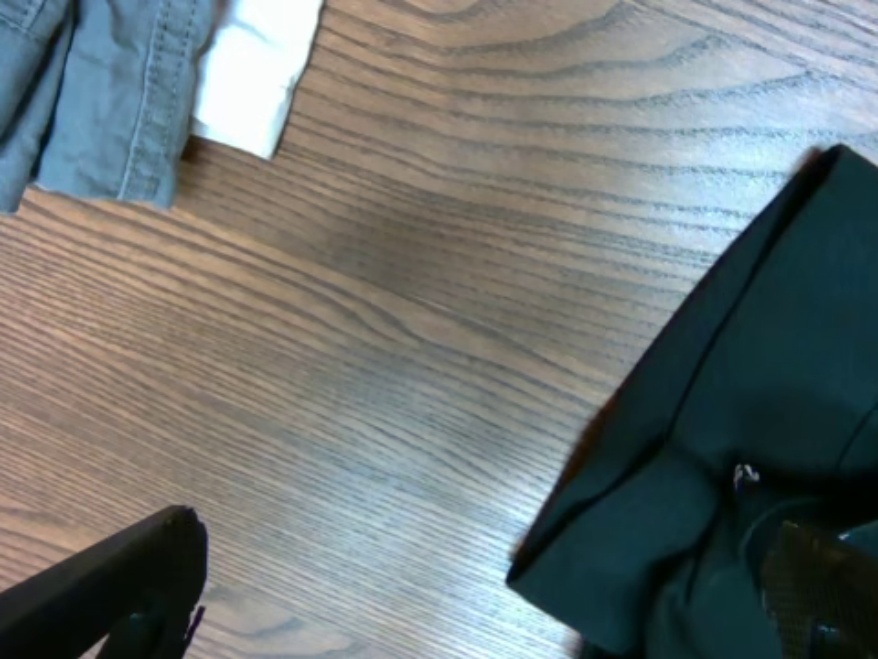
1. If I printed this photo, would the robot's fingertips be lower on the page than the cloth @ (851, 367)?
Yes.
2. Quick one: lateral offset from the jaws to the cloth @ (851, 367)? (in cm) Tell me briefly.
About 12.6 centimeters to the right.
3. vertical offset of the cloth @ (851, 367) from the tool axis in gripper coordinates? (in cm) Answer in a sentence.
It's 2.9 centimeters down in the gripper's frame.
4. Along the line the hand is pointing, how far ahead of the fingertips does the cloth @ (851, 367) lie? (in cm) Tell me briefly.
Roughly 10.8 centimeters.
